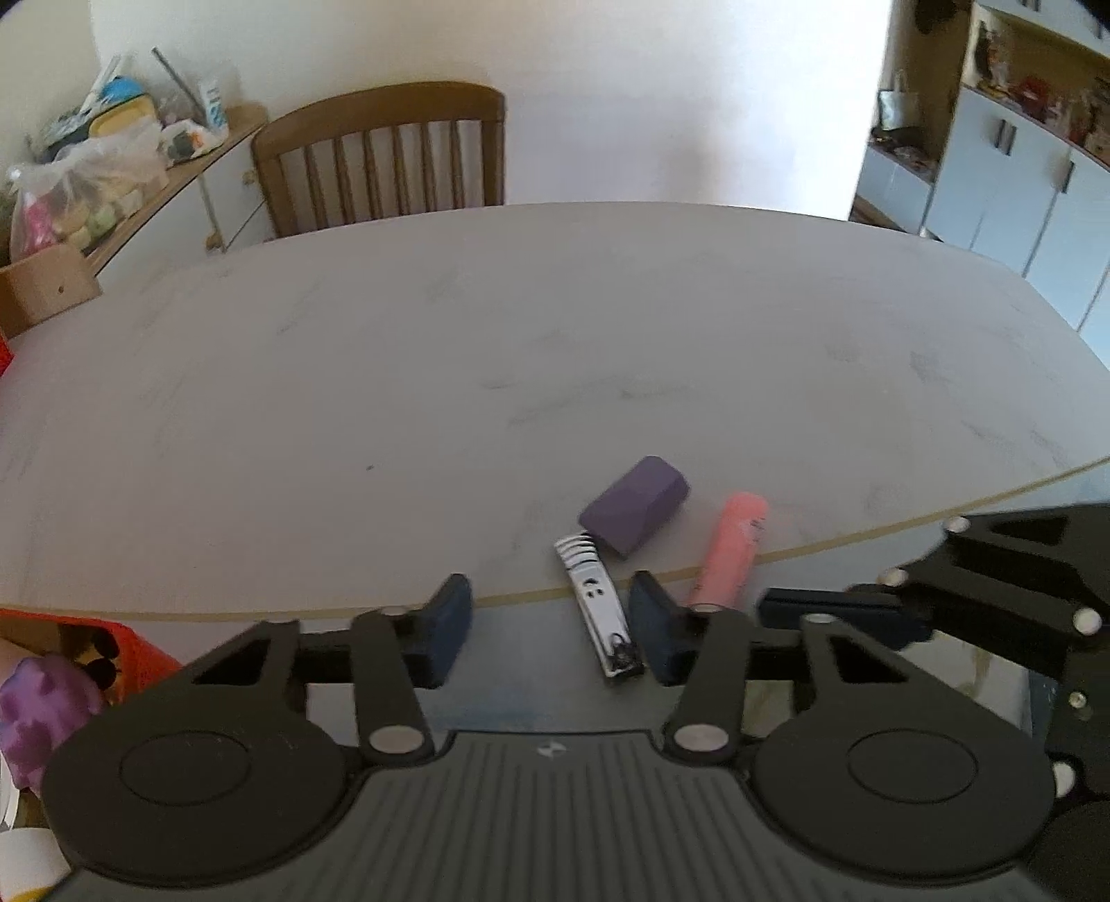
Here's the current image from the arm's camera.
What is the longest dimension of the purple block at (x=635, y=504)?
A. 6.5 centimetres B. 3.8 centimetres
B. 3.8 centimetres
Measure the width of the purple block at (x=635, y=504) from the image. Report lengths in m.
0.023 metres.
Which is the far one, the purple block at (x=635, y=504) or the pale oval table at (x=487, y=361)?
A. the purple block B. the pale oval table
B. the pale oval table
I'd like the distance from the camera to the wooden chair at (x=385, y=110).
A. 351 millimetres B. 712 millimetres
B. 712 millimetres
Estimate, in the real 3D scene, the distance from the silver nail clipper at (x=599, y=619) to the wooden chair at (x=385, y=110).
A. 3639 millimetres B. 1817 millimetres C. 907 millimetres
C. 907 millimetres
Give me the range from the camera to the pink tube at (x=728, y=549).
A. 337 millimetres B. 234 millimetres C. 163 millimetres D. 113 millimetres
C. 163 millimetres
